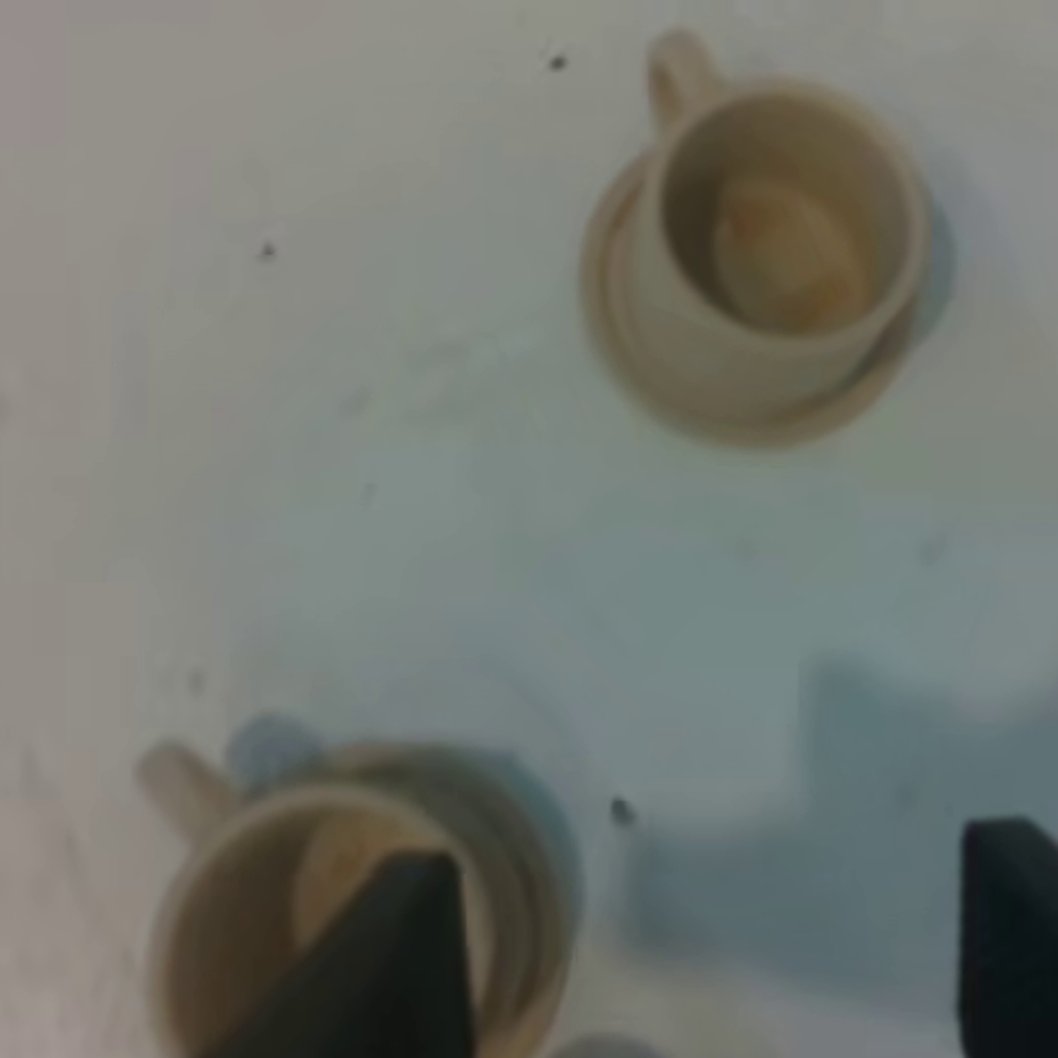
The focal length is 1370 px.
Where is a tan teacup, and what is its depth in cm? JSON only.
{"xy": [756, 251], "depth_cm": 30.3}
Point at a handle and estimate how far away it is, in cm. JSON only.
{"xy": [196, 797], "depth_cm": 26.8}
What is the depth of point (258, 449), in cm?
28.6
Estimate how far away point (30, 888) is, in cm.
26.2
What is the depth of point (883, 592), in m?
0.293
